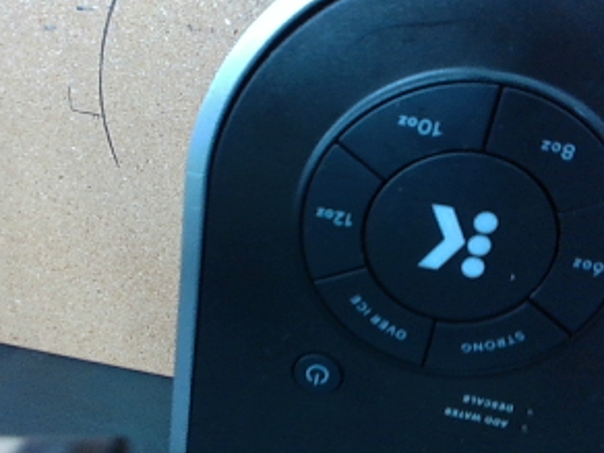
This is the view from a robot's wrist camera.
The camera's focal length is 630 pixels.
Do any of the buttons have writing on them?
Yes, several do.
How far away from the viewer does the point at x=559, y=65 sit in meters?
0.114 meters
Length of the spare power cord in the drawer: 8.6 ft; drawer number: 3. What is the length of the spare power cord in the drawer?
The spare power cord is 8.6 ft long.
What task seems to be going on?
Possibly operating a coffee maker
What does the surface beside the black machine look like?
It is a tan, speckled surface with a few dark marks on it.
